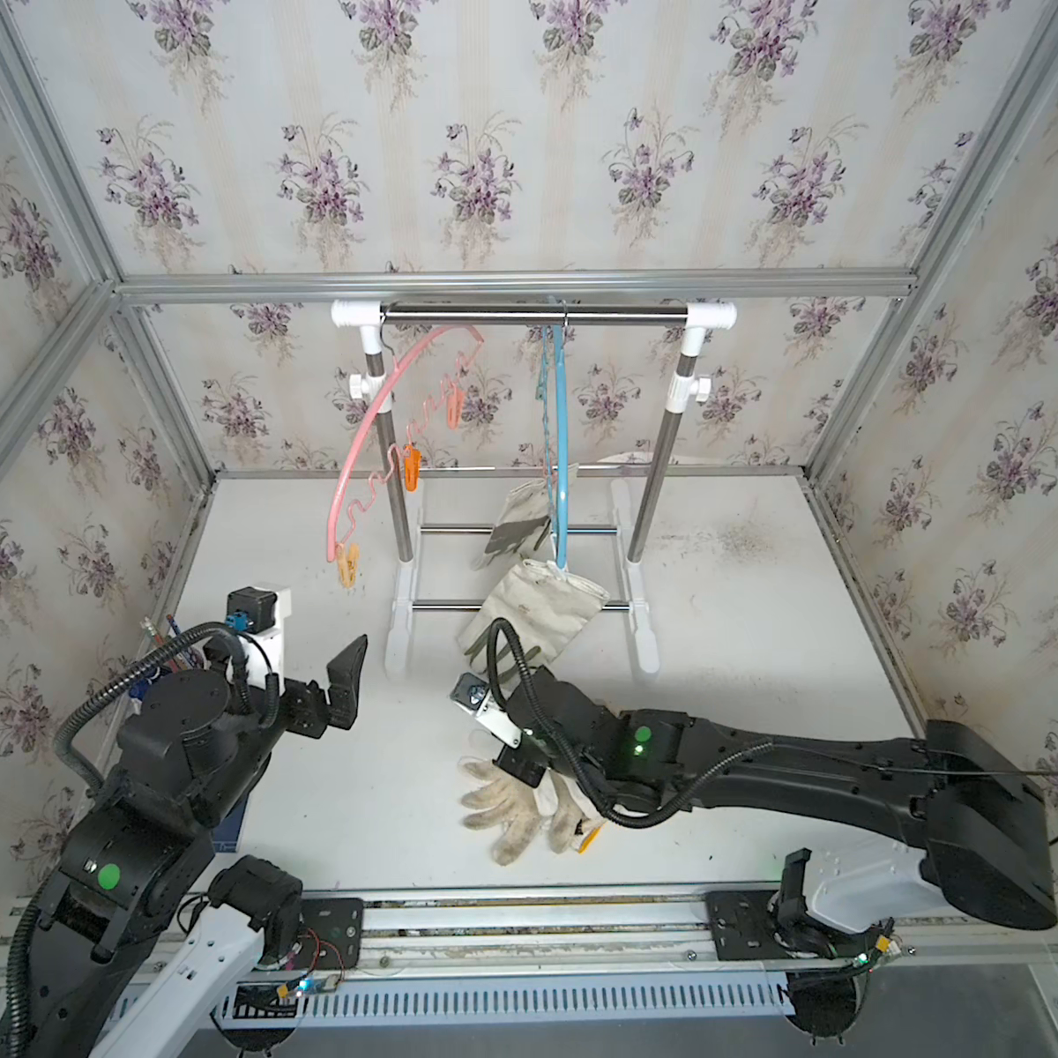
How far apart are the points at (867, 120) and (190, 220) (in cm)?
92.1
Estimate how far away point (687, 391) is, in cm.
76.9
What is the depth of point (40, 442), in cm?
84.1
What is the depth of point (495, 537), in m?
0.978
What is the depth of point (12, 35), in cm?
72.9
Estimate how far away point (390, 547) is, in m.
1.013
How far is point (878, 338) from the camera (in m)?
1.052
